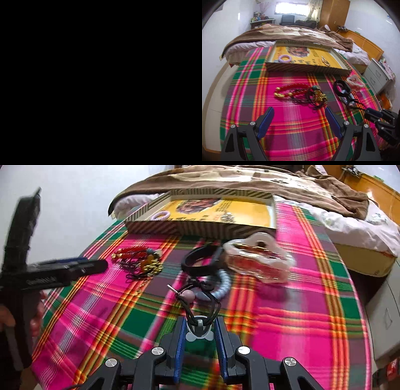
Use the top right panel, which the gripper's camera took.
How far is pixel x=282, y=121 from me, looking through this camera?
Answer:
approximately 13.7 centimetres
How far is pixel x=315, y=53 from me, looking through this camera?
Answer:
approximately 35.0 centimetres
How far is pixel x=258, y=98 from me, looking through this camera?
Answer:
approximately 15.9 centimetres
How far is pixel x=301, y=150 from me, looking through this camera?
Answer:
approximately 10.4 centimetres
